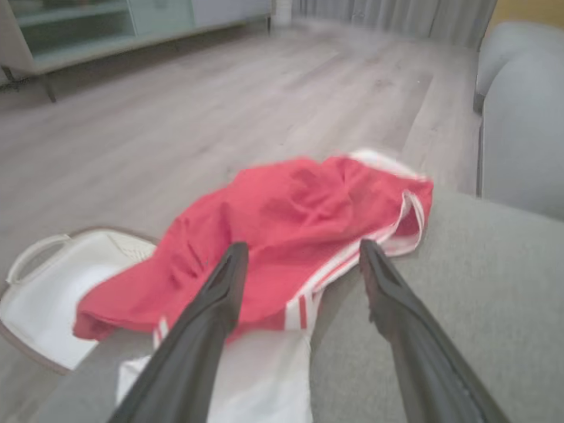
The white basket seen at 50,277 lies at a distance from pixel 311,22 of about 364 cm.
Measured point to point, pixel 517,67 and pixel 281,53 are 159 cm apart.
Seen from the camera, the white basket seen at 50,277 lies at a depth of 51 cm.
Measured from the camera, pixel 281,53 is 216 cm away.
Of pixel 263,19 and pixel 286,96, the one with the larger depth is pixel 263,19.
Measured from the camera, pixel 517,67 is 99 cm away.
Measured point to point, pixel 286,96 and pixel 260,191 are 144 cm apart.
